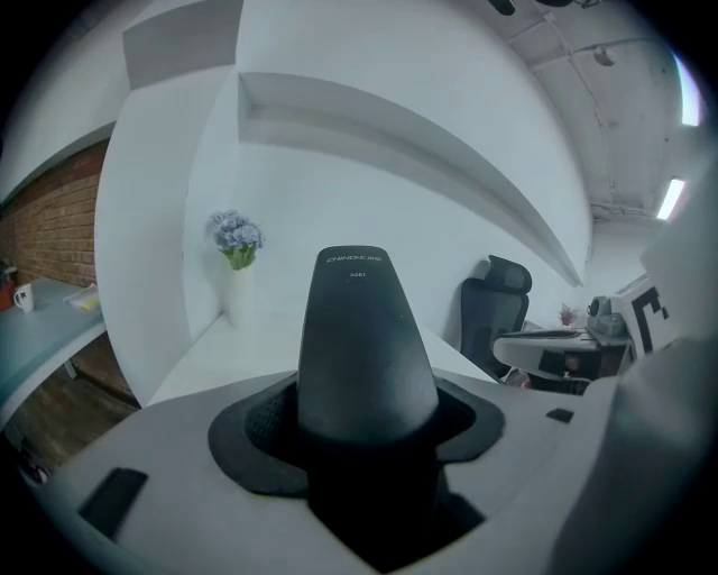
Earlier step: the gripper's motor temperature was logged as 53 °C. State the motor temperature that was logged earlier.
53 °C
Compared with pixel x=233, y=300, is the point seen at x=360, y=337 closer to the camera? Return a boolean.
true
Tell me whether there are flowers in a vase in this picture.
Yes, there are bluish-purple flowers in a white vase.
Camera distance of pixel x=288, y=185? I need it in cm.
46 cm
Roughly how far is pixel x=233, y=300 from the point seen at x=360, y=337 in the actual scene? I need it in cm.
47 cm
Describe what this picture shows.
A fisheye view of a white-walled room shows a tall dark device in the foreground, a vase of flowers behind it, a table by a brick wall on the left, and an office chair and a desk on the right.
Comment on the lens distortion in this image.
Strong fisheye distortion with dark corners.
